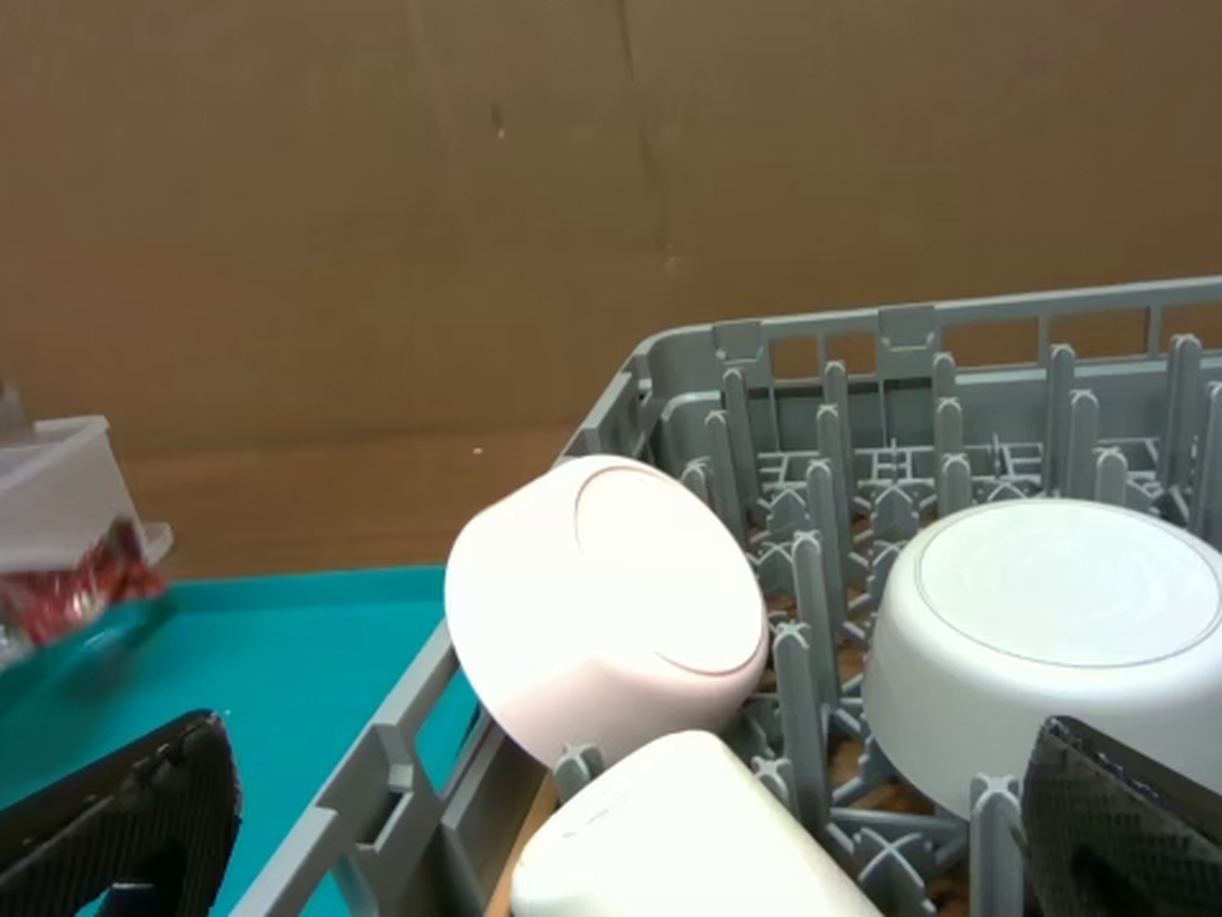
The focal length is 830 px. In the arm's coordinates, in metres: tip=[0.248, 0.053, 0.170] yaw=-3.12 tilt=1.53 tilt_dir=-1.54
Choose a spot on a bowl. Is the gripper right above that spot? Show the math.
Bowl: pixel (1067, 612)
Spot straight below the gripper: below the picture
Offset right in the picture ≈ 0.106 m
Offset up in the picture ≈ 0.114 m
Picture right, in the arm's axes = (cos(yaw), sin(yaw)) = (cos(-3.12), sin(-3.12)) = (-1.000, -0.022)
Picture up, in the arm's axes = (-sin(yaw), cos(yaw)) = (0.022, -1.000)
Move = offset right × picture right + offset up × picture up = 0.106 × (-1.000, -0.022) + 0.114 × (0.022, -1.000) = (-0.103, -0.116) m
New position = tip + move = (0.248, 0.053) + (-0.103, -0.116) = (0.145, -0.063) m
Distance to move = √((-0.103)² + (-0.116)²) = 0.155 m
Lined up (within 0.02 m)? 0.155 ≥ 0.02, so no
